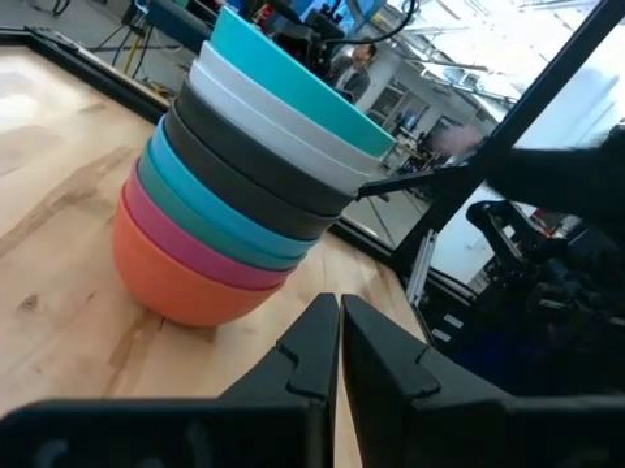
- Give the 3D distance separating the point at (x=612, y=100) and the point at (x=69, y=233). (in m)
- about 4.374 m
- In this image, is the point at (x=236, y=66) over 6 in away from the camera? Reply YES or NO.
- YES
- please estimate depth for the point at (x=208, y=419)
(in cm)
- about 3.4 cm
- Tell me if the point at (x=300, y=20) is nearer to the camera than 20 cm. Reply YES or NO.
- NO
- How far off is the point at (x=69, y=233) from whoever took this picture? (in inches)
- about 11.2 in
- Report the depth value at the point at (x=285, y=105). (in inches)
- about 8.6 in
